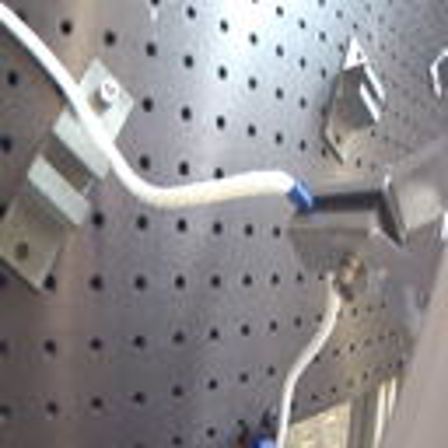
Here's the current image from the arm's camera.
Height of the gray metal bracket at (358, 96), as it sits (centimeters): 2.9
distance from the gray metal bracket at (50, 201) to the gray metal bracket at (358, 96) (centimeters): 22.8
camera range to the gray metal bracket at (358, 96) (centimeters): 26.9
